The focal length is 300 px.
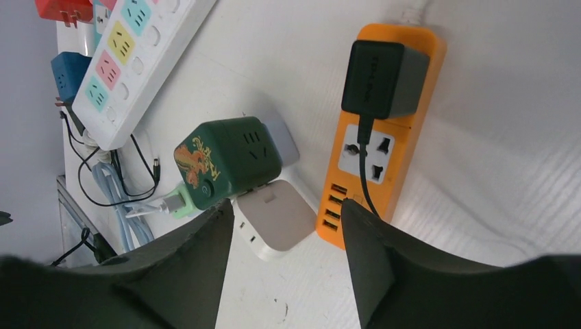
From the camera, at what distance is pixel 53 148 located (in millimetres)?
678

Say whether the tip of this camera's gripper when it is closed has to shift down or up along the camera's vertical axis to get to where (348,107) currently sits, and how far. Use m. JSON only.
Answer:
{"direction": "up", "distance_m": 0.047}

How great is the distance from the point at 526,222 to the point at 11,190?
35.70 inches

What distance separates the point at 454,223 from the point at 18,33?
0.747m

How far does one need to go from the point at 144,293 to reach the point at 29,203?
0.881 metres

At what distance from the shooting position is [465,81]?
0.588 ft

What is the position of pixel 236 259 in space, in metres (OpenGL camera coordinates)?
(-0.066, -0.111, -0.355)

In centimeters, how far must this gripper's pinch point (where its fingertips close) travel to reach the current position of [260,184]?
8.1

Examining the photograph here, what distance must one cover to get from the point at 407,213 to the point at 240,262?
0.213 meters

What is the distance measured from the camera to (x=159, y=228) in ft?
1.481

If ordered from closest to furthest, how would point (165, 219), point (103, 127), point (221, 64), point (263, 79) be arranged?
1. point (263, 79)
2. point (221, 64)
3. point (103, 127)
4. point (165, 219)

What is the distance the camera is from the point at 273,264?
31.7cm

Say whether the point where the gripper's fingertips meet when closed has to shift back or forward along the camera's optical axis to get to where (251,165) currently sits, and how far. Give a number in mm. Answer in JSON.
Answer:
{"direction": "forward", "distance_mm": 69}

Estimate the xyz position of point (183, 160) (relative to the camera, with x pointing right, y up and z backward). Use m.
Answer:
(-0.083, 0.006, -0.228)

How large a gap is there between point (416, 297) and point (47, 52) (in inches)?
30.22

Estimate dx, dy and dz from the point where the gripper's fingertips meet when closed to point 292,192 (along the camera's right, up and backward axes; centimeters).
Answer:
(0.3, -0.3, -10.2)

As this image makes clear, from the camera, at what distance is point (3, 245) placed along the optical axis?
2.317 ft

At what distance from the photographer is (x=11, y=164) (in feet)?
2.072

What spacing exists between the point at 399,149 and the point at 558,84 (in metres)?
0.086

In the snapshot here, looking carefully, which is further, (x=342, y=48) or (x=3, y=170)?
(x=3, y=170)

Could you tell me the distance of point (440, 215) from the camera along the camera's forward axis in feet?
0.673

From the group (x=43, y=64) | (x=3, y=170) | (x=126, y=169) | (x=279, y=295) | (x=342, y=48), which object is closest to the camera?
(x=342, y=48)

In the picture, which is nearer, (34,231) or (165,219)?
(165,219)

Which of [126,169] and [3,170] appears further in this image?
[3,170]

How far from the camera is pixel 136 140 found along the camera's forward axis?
435 millimetres

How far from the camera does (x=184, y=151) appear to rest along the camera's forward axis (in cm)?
22.4

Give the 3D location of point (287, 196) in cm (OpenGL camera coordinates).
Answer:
(-0.3, -2.4, -24.5)
